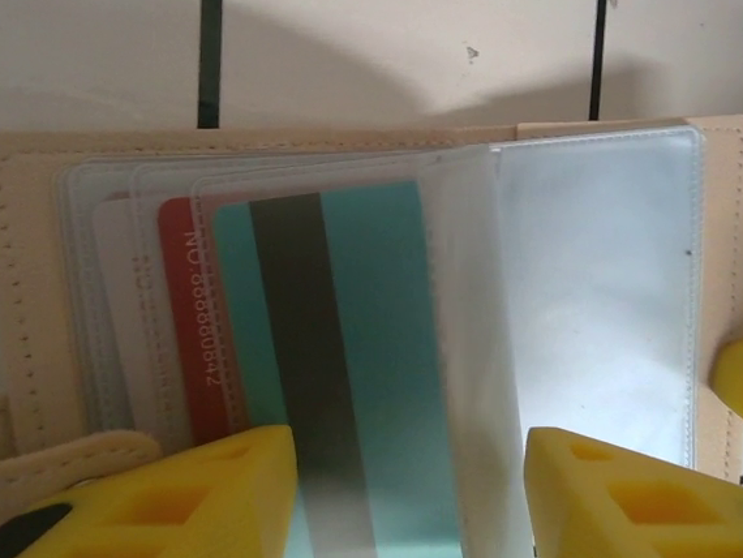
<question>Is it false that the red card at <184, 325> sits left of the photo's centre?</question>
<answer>No.</answer>
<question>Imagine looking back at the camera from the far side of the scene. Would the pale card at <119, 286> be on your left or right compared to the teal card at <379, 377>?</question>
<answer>Right.</answer>
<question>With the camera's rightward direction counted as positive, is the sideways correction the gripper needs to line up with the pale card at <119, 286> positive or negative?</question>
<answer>Negative.</answer>
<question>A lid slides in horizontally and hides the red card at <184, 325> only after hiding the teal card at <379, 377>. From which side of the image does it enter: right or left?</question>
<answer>Right.</answer>
